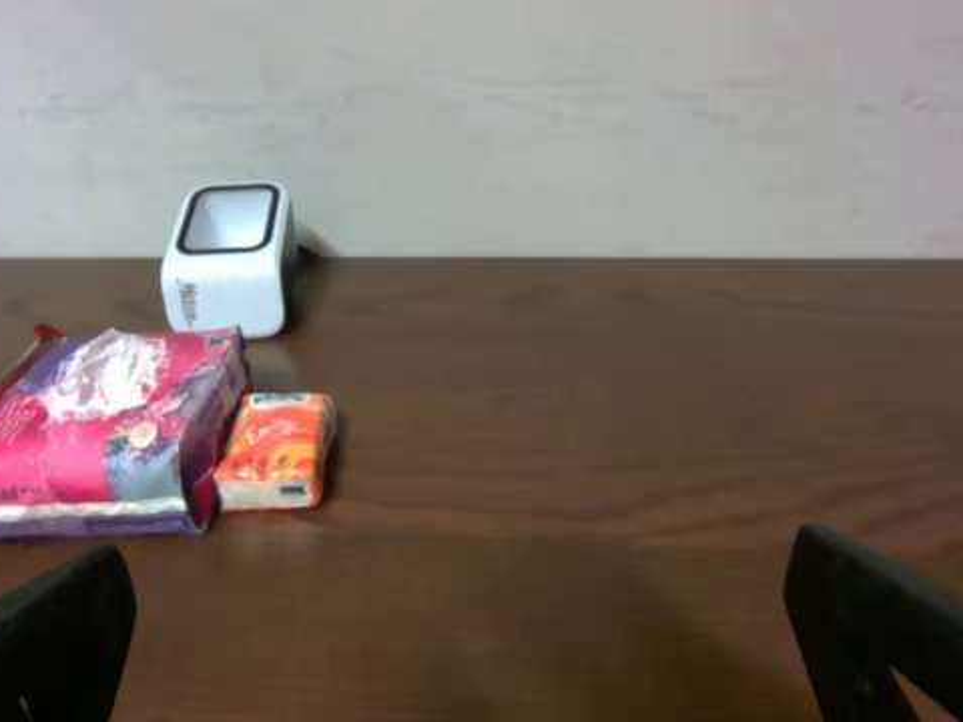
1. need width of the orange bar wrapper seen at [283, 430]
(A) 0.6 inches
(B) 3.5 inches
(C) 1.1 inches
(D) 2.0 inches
(D)
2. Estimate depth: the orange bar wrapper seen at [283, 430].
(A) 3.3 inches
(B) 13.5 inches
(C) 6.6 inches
(B)
